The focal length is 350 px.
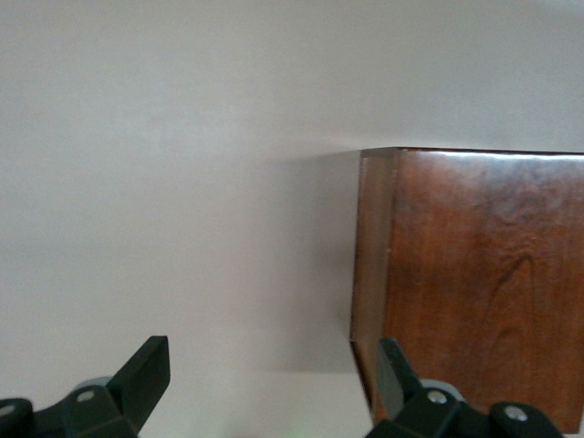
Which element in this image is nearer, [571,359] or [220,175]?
[571,359]

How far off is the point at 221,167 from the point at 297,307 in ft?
0.919

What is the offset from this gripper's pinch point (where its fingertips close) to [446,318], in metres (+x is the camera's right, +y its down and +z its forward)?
(0.187, 0.050, 0.246)

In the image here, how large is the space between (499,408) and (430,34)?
0.591 meters

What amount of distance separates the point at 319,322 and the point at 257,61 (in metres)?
0.457

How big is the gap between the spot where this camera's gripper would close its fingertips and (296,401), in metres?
0.581

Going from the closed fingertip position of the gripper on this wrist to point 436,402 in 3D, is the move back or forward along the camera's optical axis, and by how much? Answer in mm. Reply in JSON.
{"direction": "back", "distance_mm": 63}

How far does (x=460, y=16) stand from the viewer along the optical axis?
0.544 metres

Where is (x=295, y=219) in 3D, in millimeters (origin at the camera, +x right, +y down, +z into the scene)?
(1, -6, 606)

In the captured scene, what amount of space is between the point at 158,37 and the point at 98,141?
0.195 m

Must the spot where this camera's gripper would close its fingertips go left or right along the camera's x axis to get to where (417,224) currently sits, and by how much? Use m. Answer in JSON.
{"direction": "right", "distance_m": 0.146}

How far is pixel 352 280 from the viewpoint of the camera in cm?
62.6

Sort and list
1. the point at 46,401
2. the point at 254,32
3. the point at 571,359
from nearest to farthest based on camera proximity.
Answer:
the point at 571,359 → the point at 254,32 → the point at 46,401

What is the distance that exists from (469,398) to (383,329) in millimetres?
142

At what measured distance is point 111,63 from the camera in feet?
1.841

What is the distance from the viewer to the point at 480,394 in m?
0.429

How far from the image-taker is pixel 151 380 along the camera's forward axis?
0.134 metres

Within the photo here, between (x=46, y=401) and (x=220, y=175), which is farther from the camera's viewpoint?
(x=46, y=401)

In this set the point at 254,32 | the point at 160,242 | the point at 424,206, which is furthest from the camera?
the point at 160,242

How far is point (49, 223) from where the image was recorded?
610mm

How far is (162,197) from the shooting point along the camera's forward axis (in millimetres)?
601

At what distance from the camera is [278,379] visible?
26.13 inches

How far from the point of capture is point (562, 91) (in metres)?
0.565

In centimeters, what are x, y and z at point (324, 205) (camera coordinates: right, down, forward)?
(5.0, -2.9, 60.1)

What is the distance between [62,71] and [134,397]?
62.5cm

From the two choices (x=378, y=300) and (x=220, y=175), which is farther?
(x=220, y=175)

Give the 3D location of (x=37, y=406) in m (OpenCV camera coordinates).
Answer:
(-0.494, 0.353, 0.676)
